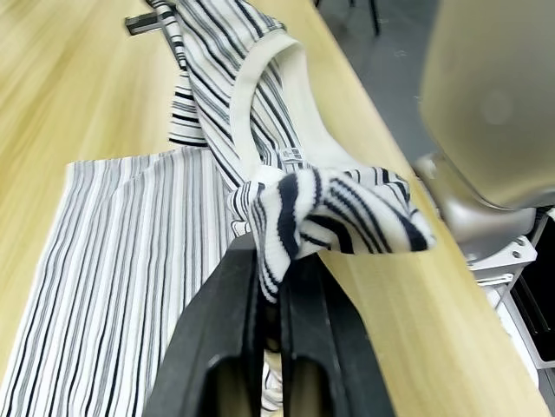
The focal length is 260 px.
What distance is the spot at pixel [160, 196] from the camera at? 306 mm
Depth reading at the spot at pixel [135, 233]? 282 mm
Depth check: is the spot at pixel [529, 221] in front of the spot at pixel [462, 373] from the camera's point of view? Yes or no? No
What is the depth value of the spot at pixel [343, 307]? 59 mm
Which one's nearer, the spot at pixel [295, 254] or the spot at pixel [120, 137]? The spot at pixel [295, 254]
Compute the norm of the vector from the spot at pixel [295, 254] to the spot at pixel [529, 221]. 295 mm
